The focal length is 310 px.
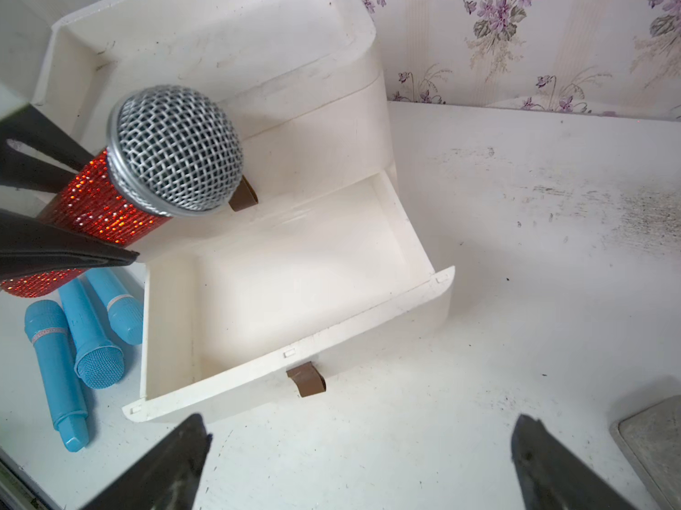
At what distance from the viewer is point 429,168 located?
18.69 inches

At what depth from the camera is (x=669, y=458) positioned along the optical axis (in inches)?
8.88

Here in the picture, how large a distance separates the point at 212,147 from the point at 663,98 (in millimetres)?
623

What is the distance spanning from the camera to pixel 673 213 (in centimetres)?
34.8

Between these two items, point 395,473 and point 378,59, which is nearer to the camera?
point 378,59

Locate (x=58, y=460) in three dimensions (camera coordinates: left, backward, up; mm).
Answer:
(344, -388, -235)

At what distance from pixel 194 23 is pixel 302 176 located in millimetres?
197

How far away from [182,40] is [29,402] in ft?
1.62

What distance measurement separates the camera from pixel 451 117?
52.1 centimetres

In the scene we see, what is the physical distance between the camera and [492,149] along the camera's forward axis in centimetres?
46.4

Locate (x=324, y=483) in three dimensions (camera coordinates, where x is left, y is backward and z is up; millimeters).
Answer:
(15, -304, -213)

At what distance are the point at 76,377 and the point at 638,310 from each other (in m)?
0.68

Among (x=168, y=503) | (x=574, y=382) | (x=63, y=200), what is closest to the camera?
(x=168, y=503)

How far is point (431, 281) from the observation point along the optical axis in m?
0.23

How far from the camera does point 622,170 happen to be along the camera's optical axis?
393mm

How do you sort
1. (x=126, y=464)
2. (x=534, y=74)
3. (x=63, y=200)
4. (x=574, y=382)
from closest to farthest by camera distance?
(x=63, y=200) → (x=574, y=382) → (x=126, y=464) → (x=534, y=74)

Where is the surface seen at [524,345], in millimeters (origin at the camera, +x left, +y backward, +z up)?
(-198, -318, -91)

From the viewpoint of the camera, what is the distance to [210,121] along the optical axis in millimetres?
149

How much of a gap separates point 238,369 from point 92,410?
31.7 centimetres

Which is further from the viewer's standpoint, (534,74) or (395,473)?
(534,74)

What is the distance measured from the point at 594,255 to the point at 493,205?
0.13 meters

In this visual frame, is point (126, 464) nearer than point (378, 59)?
No

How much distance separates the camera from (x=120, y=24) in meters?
0.30
